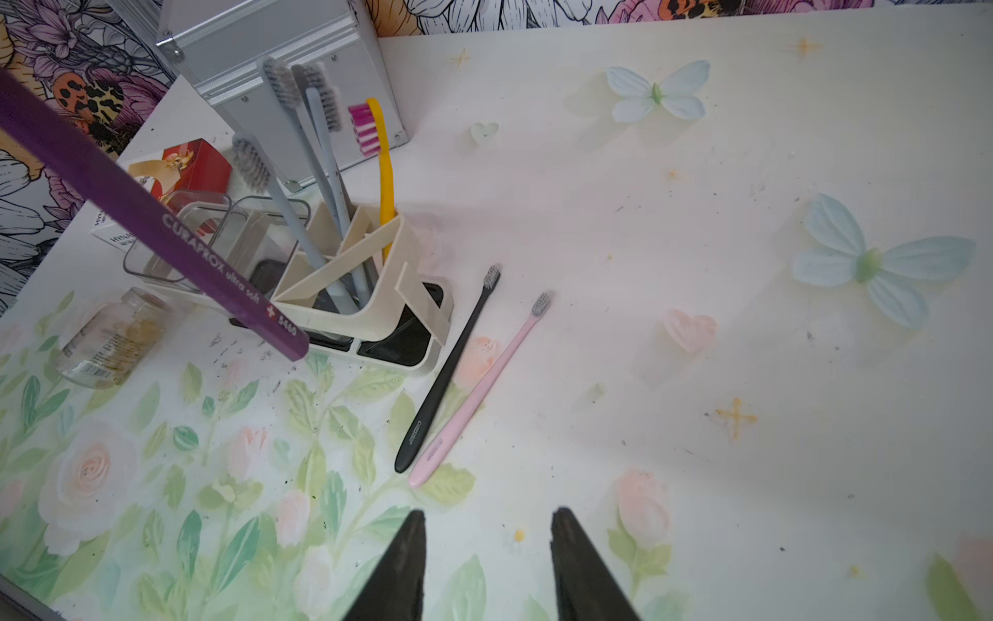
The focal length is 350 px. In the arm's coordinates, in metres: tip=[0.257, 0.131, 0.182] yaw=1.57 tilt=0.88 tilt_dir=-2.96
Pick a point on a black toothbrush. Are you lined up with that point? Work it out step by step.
Black toothbrush: at (422, 421)
Spot straight below the gripper: (539, 497)
Error right in the picture ~ -0.093 m
Error up in the picture ~ 0.052 m
Picture right, in the arm's axes = (cos(yaw), sin(yaw)) = (cos(1.57), sin(1.57)) = (0.001, 1.000)
Picture up, in the arm's axes = (-sin(yaw), cos(yaw)) = (-1.000, 0.001)
Move = error right * picture right + error up * picture up = -0.093 * (0.001, 1.000) + 0.052 * (-1.000, 0.001) = (-0.052, -0.093) m
Goal = tip + move = (0.257, 0.131) + (-0.052, -0.093) = (0.205, 0.038) m
Distance to move = sqrt((-0.052)**2 + (-0.093)**2) = 0.107 m
Lined up (within 0.02 m)? 0.107 >= 0.02, so no
